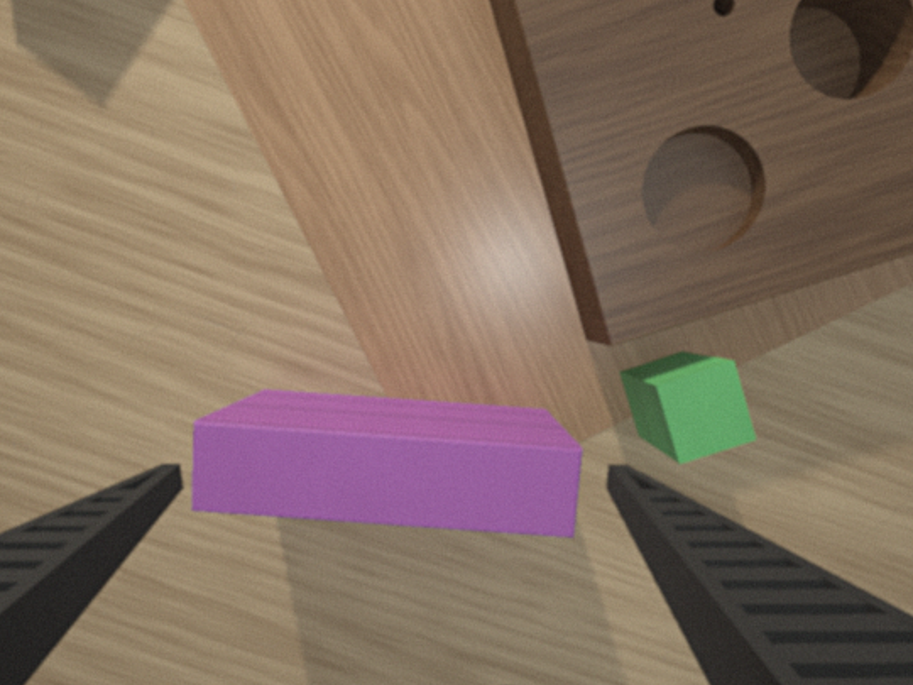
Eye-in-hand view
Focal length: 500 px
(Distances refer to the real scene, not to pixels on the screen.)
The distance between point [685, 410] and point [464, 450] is 8.4 cm.
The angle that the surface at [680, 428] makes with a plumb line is 89 deg.
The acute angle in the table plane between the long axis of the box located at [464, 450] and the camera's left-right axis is 4 deg.
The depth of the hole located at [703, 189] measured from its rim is 0.9 cm.
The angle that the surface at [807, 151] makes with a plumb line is 90 deg.
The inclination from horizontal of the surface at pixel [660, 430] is 90 deg.
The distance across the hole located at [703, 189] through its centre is 4.4 cm.
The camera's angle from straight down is 4 deg.
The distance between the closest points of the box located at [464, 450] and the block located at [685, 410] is 3.5 cm.
